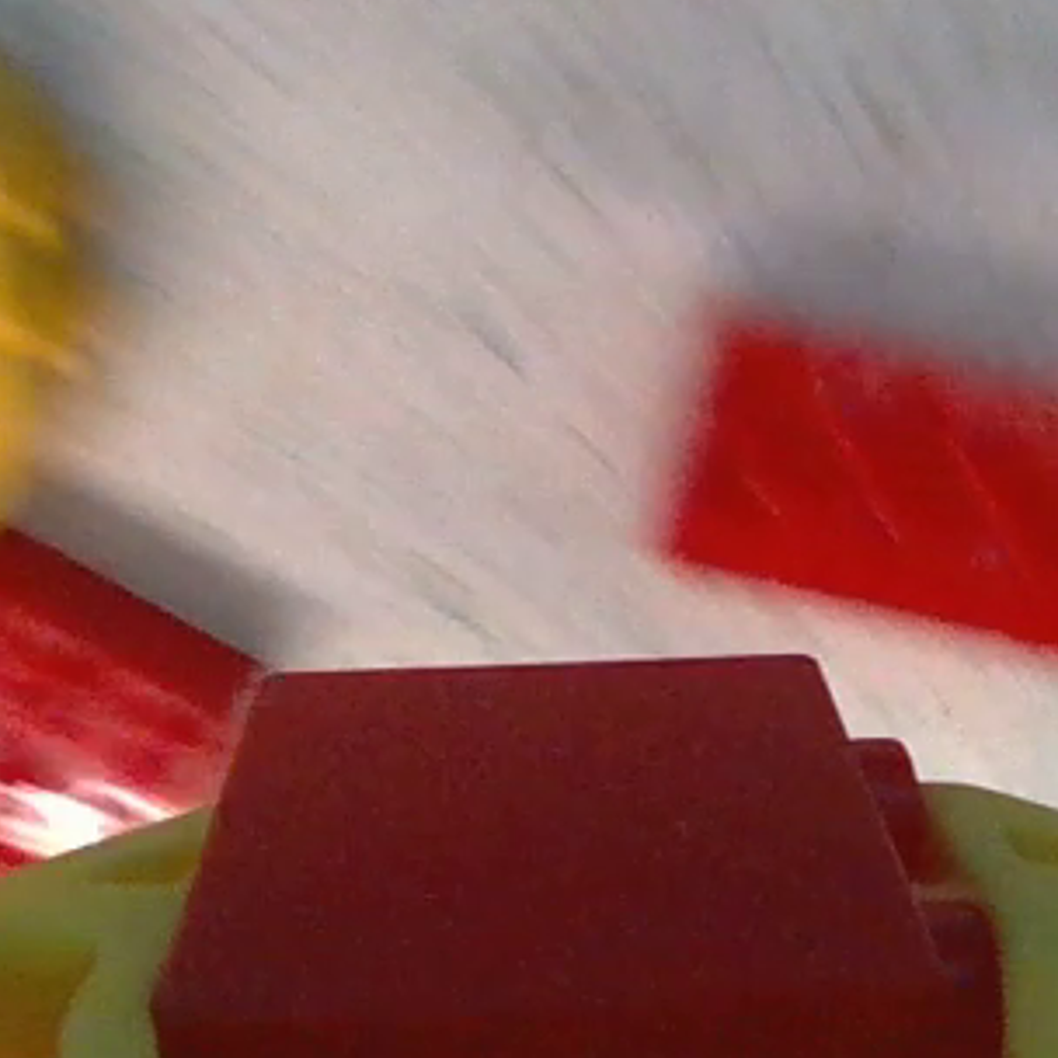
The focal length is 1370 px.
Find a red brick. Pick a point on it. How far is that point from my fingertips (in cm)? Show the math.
Where the fingertips would meet: pixel (589, 868), depth ≈ 9.3 cm
Red brick: pixel (565, 906), depth ≈ 7.1 cm
Ahead = object depth - fingertip depth = 7.1 - 9.3 = -2.2 cm
Right of the fingertips ≈ -0.2 cm
Down from the fingertips ≈ -0.6 cm
Straight-line distance = √(ahead² + right² + down²) = √((-2.2)² + (-0.2)² + (-0.6)²) = 2.3 cm
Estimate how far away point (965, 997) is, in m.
0.064
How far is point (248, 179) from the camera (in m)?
0.183
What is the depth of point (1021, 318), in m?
0.182
